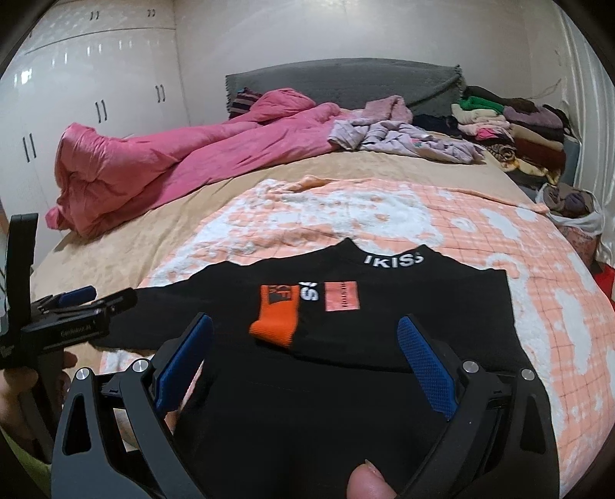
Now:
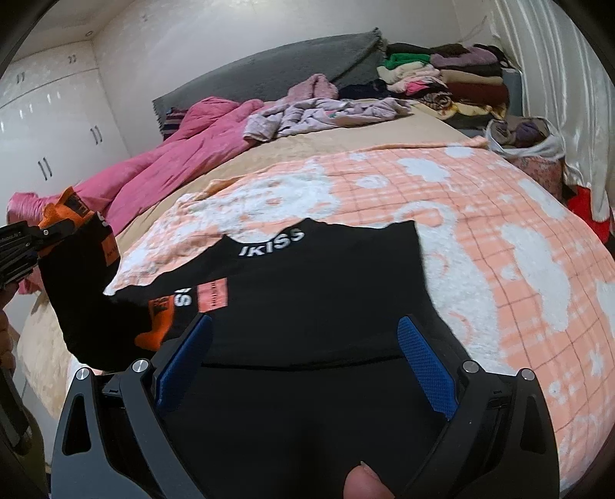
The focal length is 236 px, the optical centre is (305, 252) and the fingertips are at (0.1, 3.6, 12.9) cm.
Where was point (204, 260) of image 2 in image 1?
[325, 257]
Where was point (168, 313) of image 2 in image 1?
[293, 305]
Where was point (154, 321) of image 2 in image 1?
[269, 309]
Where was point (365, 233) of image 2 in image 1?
[470, 272]
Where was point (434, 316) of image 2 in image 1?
[518, 346]
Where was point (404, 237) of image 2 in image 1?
[499, 282]
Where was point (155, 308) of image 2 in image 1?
[271, 295]
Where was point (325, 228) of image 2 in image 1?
[440, 259]
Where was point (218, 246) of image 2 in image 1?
[341, 248]
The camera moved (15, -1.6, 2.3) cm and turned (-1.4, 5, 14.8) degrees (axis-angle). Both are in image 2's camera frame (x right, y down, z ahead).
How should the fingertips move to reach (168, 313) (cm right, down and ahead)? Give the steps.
In image 1: (293, 305)
Lens distortion: too large to triangulate
Estimated depth ≈ 25.7 cm
Right of the camera ≈ -17.5 cm
Down from the camera ≈ 7.9 cm
From the fingertips = (right, down, depth) - fingertips = (-17.5, 7.9, 25.7) - (0.1, 3.6, 12.9) = (-17.6, 4.3, 12.8) cm
Would closing now pinch that exact spot? no
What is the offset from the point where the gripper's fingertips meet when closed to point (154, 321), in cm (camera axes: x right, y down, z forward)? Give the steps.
In image 1: (269, 309)
Lens distortion: too large to triangulate
Estimated depth ≈ 25.5 cm
Right of the camera ≈ -20.0 cm
Down from the camera ≈ 9.2 cm
From the fingertips = (right, down, depth) - fingertips = (-20.0, 9.2, 25.5) - (0.1, 3.6, 12.9) = (-20.1, 5.6, 12.6) cm
Would closing now pinch that exact spot? no
